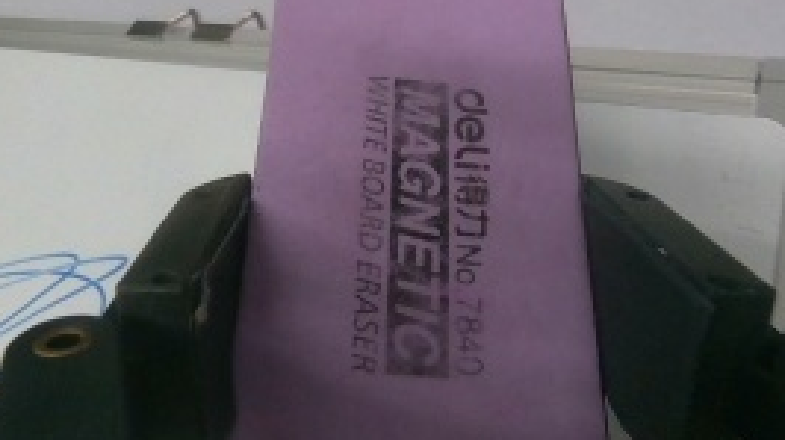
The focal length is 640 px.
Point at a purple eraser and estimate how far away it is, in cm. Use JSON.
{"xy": [420, 435], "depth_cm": 7.4}
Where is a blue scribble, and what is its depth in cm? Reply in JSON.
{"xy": [25, 287], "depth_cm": 21.4}
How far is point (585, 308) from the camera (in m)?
0.079
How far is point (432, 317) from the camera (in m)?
0.079
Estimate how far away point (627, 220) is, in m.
0.078
